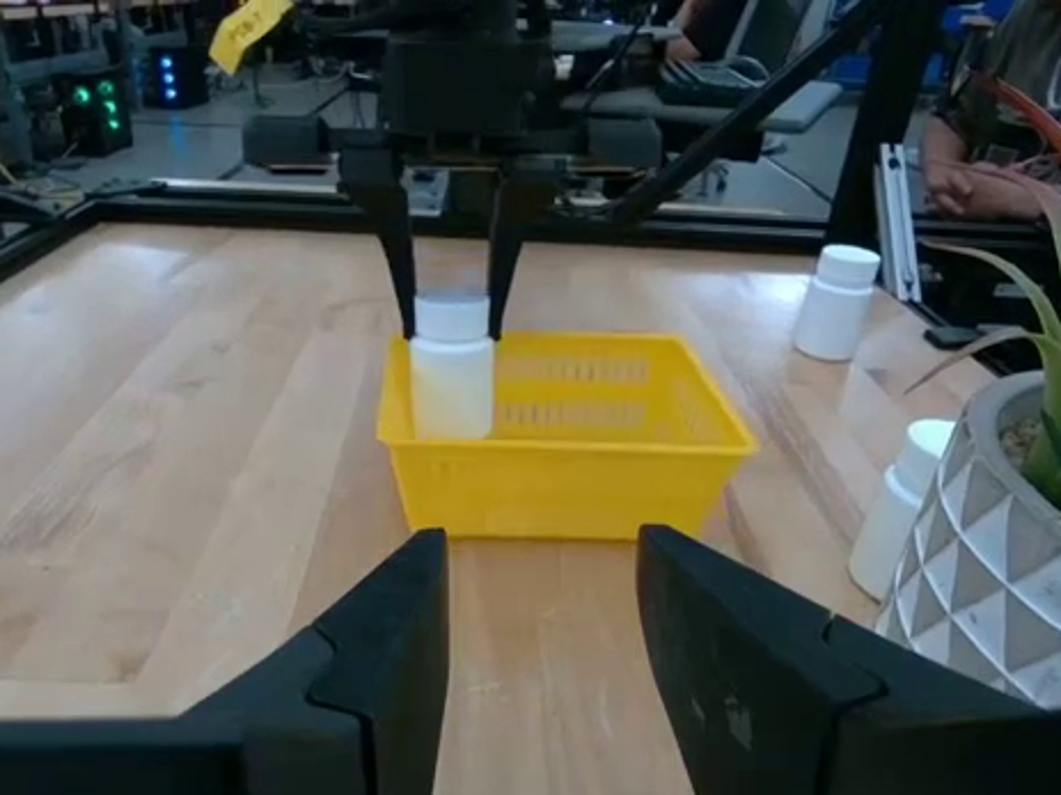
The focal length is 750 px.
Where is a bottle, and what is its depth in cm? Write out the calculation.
Position in the image: (908, 477)
Opposite edges: (862, 588), (931, 421)
Size in pixels = √((931 − 862)² + (588 − 421)²) = 181 px
True size ≈ 7.4 cm
Depth = focal length × true size / size in pixels = 750 × 7.4 / 181 = 30.7 cm
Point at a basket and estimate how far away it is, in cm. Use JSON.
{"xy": [596, 466], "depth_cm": 29.5}
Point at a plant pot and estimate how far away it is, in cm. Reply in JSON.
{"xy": [1025, 605], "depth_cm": 15.3}
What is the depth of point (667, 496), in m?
0.30
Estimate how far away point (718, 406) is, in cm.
32.4
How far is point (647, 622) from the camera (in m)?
0.10
